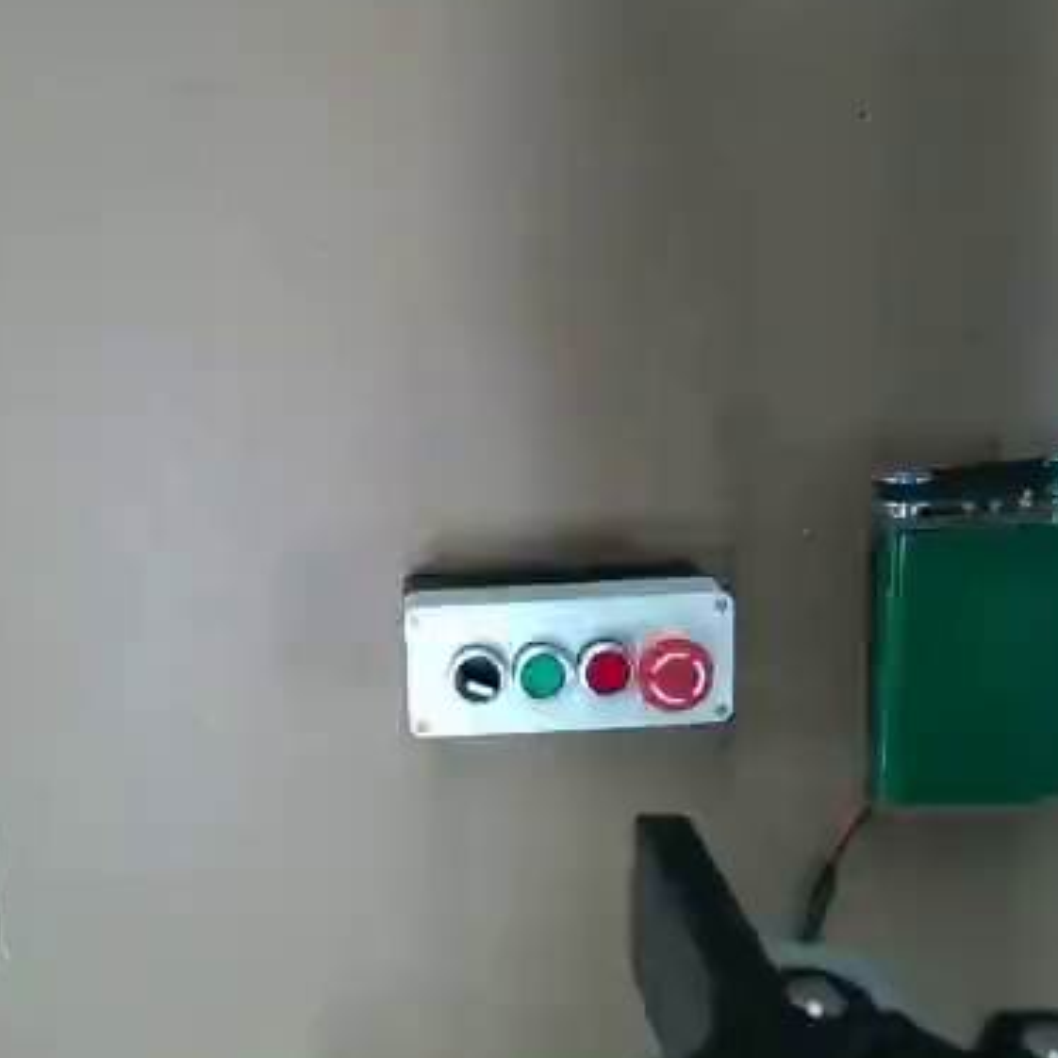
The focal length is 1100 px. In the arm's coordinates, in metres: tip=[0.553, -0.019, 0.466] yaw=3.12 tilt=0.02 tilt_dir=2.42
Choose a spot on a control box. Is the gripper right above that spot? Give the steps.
Control box: pixel (564, 657)
Spot straight below the gripper: (366, 452)
Offset right in the picture ≈ 0.101 m
Offset up in the picture ≈ -0.098 m
Picture right, in the arm's axes = (cos(yaw), sin(yaw)) = (cos(3.12), sin(3.12)) = (-1.000, 0.022)
Picture up, in the arm's axes = (-sin(yaw), cos(yaw)) = (-0.022, -1.000)
Move = offset right × picture right + offset up × picture up = 0.101 × (-1.000, 0.022) + (-0.098) × (-0.022, -1.000) = (-0.099, 0.100) m
Target = tip + move = (0.553, -0.019) + (-0.099, 0.100) = (0.454, 0.081) m
Length of the move = √((-0.099)² + 0.100²) = 0.141 m
Lined up (within 0.02 m)? 0.141 ≥ 0.02, so no
